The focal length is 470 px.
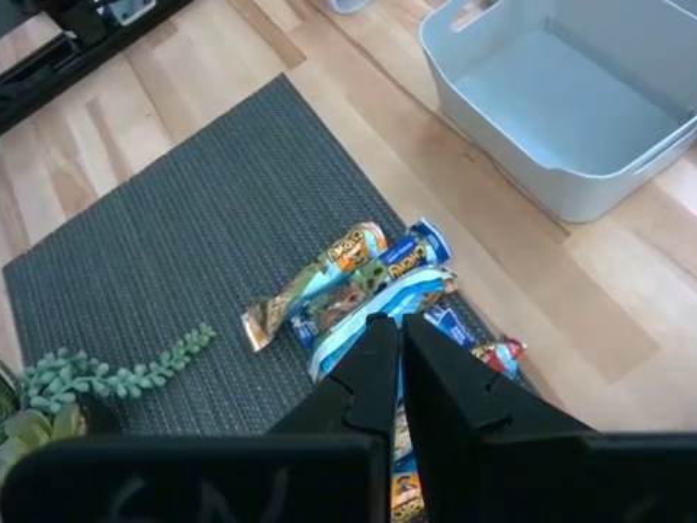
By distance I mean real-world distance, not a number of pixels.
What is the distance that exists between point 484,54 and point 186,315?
35.1cm

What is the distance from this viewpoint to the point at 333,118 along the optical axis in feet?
1.50

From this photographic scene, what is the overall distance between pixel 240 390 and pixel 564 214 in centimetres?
28.1

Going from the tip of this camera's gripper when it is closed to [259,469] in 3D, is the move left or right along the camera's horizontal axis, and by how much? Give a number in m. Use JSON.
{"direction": "left", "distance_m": 0.020}

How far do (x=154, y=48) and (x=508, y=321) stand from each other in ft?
1.70

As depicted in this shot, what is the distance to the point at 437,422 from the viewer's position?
0.08 metres

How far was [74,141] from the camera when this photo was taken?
545mm

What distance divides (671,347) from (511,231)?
0.13m

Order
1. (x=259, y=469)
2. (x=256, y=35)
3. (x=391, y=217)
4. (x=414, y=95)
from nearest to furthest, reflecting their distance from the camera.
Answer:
(x=259, y=469) → (x=391, y=217) → (x=414, y=95) → (x=256, y=35)

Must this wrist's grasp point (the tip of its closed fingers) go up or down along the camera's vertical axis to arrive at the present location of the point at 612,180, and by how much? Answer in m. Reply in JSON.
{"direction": "up", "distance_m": 0.066}

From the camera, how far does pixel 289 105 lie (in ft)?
1.56

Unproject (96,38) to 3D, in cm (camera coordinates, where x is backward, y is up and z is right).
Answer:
(-57.4, 27.1, -30.6)

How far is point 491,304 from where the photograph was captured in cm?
34.7

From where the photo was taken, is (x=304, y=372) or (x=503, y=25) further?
(x=503, y=25)

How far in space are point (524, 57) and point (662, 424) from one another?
315 millimetres

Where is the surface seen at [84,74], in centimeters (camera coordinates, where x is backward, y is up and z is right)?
(-58.7, 23.1, -32.7)

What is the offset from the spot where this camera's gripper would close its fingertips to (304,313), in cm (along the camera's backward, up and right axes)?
(-25.4, -2.2, -4.7)

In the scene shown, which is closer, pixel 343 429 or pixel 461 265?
pixel 343 429

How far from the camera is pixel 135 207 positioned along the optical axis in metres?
0.48

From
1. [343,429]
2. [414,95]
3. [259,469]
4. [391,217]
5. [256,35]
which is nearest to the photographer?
[259,469]

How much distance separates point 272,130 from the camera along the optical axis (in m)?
0.47

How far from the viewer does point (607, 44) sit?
0.37m

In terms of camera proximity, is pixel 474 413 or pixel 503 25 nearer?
pixel 474 413

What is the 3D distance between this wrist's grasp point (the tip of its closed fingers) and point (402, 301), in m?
0.23

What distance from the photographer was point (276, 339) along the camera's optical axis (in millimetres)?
382

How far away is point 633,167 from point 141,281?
1.331 ft

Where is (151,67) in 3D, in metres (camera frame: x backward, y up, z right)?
(-0.561, 0.230, -0.233)
